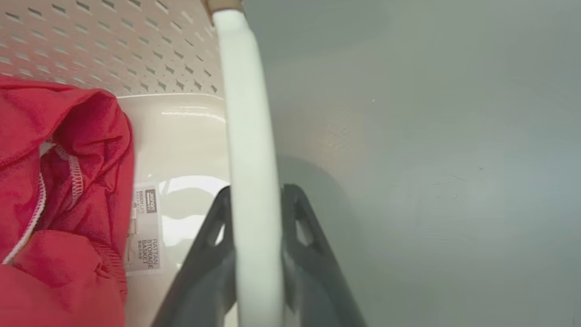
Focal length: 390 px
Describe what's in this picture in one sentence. A gripper is over the rim of a light-coloured plastic basket with red fabric in it, next to a plain grey surface.
So how far away from us is the laundry basket seen at 6,21 in this picture? 0.185 m
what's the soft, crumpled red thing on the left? Red fabric, likely a garment
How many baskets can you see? There is one basket.
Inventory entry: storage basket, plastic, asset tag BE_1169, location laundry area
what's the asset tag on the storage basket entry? BE_1169
Find the distance between the spot at 569,245 and the camera. 0.202 m
Checking: how far is the spot at 469,92 from my camera right now? 0.224 m
